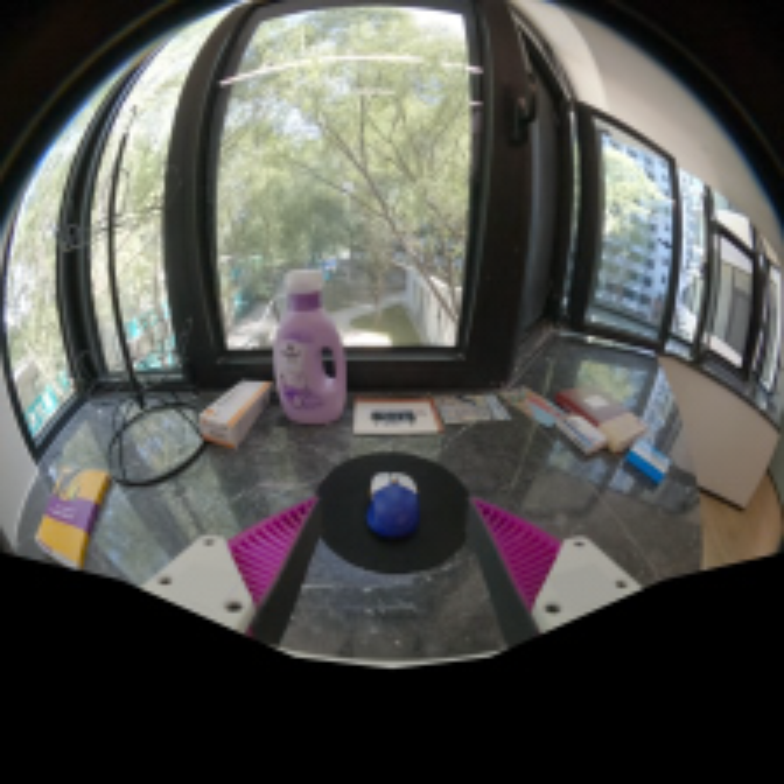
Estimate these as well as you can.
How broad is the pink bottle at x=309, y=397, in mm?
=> about 114 millimeters
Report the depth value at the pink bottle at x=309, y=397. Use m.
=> about 0.522 meters
